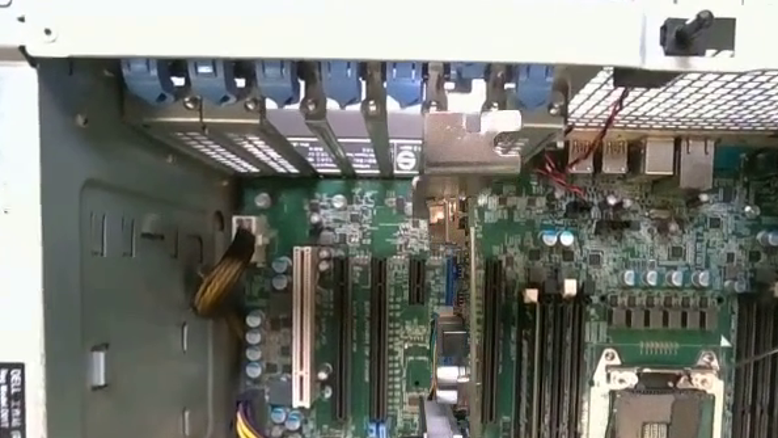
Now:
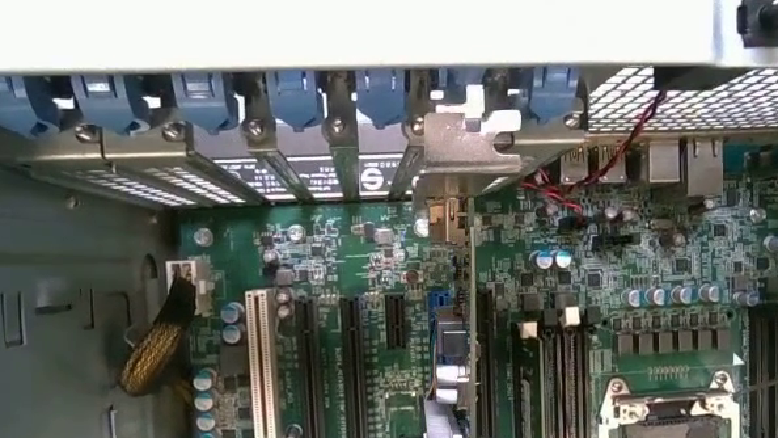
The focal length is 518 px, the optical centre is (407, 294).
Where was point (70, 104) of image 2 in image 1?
[182, 82]
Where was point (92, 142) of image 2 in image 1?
[194, 110]
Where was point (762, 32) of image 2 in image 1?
[677, 45]
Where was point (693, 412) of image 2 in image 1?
[679, 385]
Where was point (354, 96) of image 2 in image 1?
[385, 83]
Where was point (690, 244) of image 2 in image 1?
[686, 234]
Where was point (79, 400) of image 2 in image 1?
[163, 310]
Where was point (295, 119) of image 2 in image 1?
[341, 97]
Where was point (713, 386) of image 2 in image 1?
[700, 363]
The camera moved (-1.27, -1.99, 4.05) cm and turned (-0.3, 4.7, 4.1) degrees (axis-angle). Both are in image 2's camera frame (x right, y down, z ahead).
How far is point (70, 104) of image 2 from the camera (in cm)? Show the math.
In image 1: (182, 82)
Lens distortion: small
With the camera's turn undone = (182, 82) rotated by (0.3, -4.7, -4.1) degrees = (113, 89)
Shift in x = 113 - 70 = 43 px
Pixels from centre = 113 - 407 = -294 px
Depth = (focal length × move right - pixels from centre × move ahead) / shift = (518 × (-1.27) - (-294) × 4.05) / 43 = (-657.86 - (-1190.7)) / 43 = 532.84 / 43 = 12.4 cm
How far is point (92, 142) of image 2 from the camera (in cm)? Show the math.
In image 1: (194, 110)
Lens distortion: small
With the camera's turn undone = (194, 110) rotated by (0.3, -4.7, -4.1) degrees = (129, 118)
Shift in x = 129 - 92 = 37 px
Pixels from centre = 129 - 407 = -278 px
Depth = (focal length × move right - pixels from centre × move ahead) / shift = (518 × (-1.27) - (-278) × 4.05) / 37 = (-657.86 - (-1125.9)) / 37 = 468.04 / 37 = 12.6 cm
